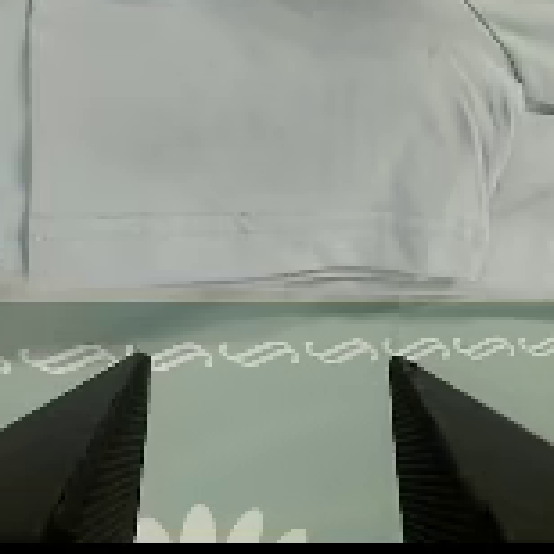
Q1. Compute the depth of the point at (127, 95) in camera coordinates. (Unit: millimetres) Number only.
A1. 287

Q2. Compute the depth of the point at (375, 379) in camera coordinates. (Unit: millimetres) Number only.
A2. 335

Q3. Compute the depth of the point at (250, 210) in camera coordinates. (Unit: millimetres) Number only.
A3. 308

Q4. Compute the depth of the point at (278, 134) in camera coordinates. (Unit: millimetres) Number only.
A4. 312

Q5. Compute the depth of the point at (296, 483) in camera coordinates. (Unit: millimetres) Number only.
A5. 320

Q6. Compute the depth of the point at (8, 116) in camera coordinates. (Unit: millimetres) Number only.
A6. 270

